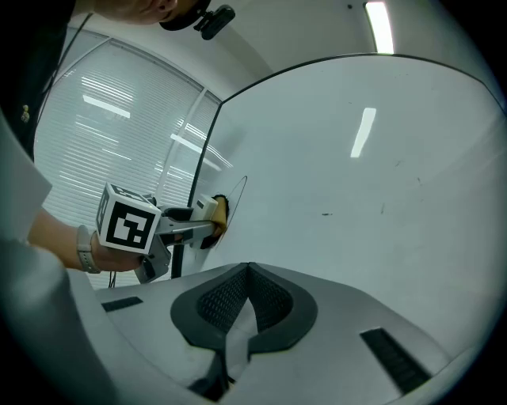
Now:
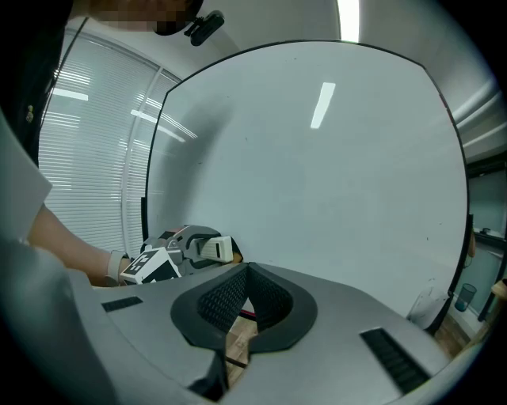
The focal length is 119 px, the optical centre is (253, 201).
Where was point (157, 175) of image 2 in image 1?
hidden
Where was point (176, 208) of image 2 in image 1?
hidden
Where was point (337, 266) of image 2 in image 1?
out of view
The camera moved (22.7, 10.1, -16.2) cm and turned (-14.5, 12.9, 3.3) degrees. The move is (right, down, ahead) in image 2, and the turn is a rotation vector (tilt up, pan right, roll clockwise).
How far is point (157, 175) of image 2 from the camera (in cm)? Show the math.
In image 1: hidden, so can't triangulate
Depth ≈ 40.6 cm
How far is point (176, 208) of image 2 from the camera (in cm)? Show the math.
In image 1: hidden, so can't triangulate
Depth ≈ 35.5 cm
